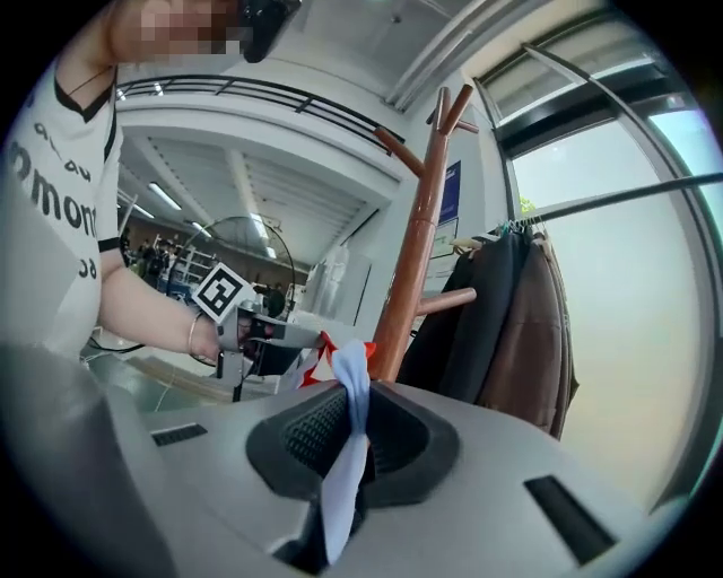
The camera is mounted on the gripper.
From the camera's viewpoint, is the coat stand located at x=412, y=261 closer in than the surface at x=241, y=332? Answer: Yes.
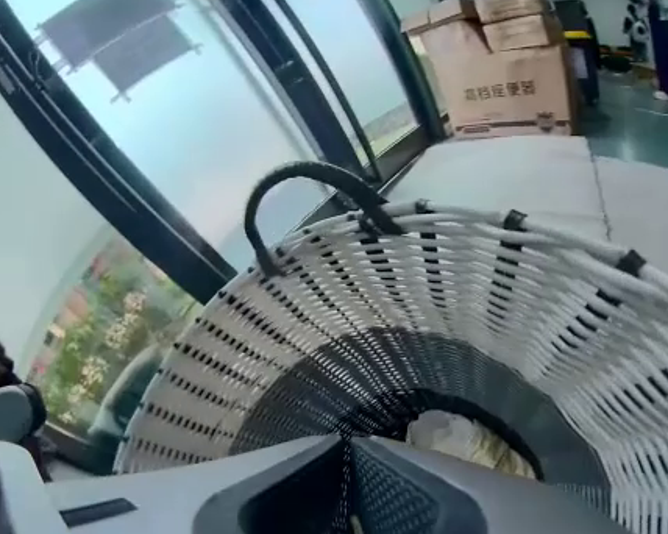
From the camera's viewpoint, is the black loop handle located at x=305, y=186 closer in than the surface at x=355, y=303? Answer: No.
